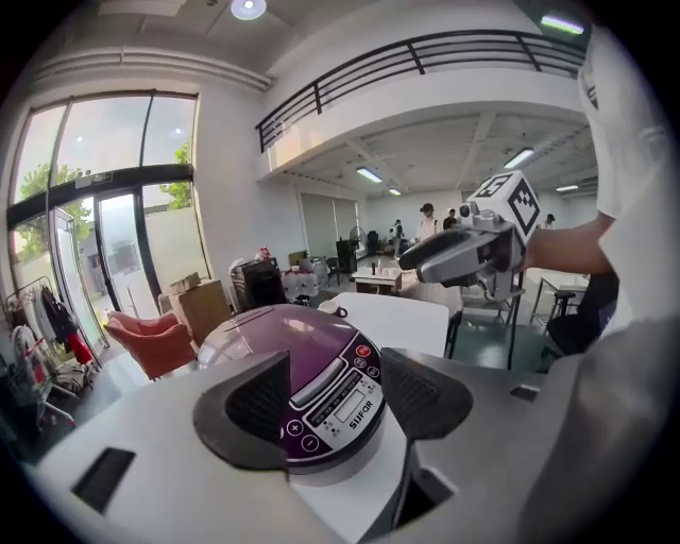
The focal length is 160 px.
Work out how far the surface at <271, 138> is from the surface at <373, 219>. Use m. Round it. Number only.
4.0

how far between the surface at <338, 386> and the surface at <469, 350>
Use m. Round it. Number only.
1.9

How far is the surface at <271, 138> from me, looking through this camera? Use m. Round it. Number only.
2.5

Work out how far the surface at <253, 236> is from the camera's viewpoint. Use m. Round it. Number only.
3.0

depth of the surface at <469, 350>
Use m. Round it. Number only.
1.3

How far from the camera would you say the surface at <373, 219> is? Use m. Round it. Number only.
5.5

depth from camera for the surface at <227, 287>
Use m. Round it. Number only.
2.6

